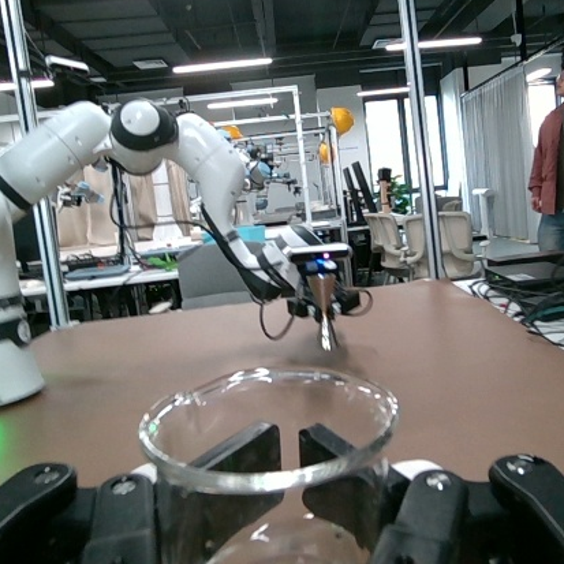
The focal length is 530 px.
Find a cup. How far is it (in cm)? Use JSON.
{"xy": [268, 458], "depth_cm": 13.4}
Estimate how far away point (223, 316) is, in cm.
146.8
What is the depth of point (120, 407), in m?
0.86
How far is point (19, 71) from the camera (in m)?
1.52
